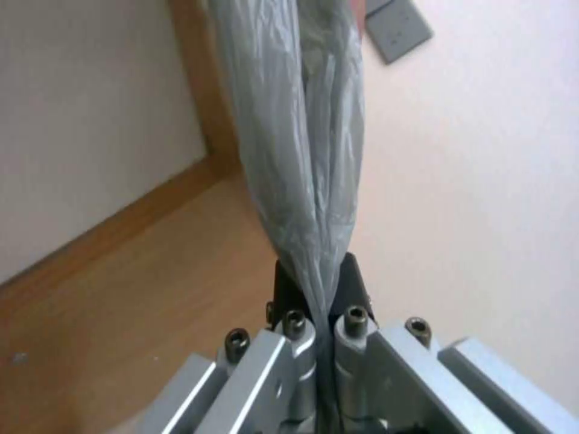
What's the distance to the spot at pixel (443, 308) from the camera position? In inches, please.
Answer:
14.5 inches
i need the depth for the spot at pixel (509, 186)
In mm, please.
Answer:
391 millimeters
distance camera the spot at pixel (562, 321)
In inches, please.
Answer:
13.2 inches
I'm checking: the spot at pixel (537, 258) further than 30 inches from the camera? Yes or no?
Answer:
no
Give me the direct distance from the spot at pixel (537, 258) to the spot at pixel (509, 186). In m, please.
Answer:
0.078 meters
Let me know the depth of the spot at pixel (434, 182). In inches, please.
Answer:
16.4 inches
